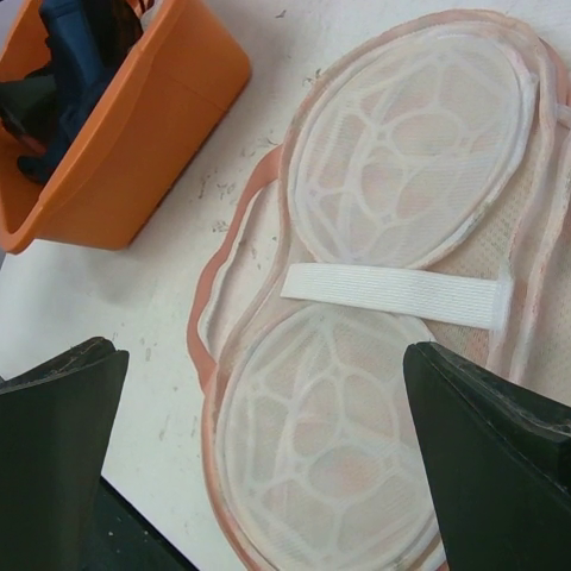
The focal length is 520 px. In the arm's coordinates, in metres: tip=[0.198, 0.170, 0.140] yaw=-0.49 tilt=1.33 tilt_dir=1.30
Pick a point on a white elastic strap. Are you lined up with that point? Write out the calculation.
White elastic strap: at (456, 300)
Going straight down, the gripper lands at: (464, 402)
Gap right in the picture ≈ 0.011 m
Gap up in the picture ≈ 0.043 m
Picture right, in the arm's axes = (cos(yaw), sin(yaw)) = (cos(-0.49), sin(-0.49)) = (0.882, -0.471)
Picture up, in the arm's axes = (-sin(yaw), cos(yaw)) = (0.471, 0.882)
Move = gap right × picture right + gap up × picture up = 0.011 × (0.882, -0.471) + 0.043 × (0.471, 0.882) = (0.030, 0.033) m
Goal = tip + move = (0.198, 0.170) + (0.030, 0.033) = (0.228, 0.203) m
Distance to move = √(0.030² + 0.033²) = 0.045 m
Lined up (within 0.02 m)? 0.045 ≥ 0.02, so no
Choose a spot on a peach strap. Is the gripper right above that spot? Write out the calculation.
Peach strap: at (267, 169)
Going straight down, the gripper lands at: (464, 402)
Gap right in the picture ≈ -0.119 m
Gap up in the picture ≈ 0.180 m
Picture right, in the arm's axes = (cos(yaw), sin(yaw)) = (cos(-0.49), sin(-0.49)) = (0.882, -0.471)
Picture up, in the arm's axes = (-sin(yaw), cos(yaw)) = (0.471, 0.882)
Move = gap right × picture right + gap up × picture up = -0.119 × (0.882, -0.471) + 0.180 × (0.471, 0.882) = (-0.020, 0.215) m
Goal = tip + move = (0.198, 0.170) + (-0.020, 0.215) = (0.178, 0.385) m
Distance to move = √((-0.020)² + 0.215²) = 0.216 m
Lined up (within 0.02 m)? 0.216 ≥ 0.02, so no
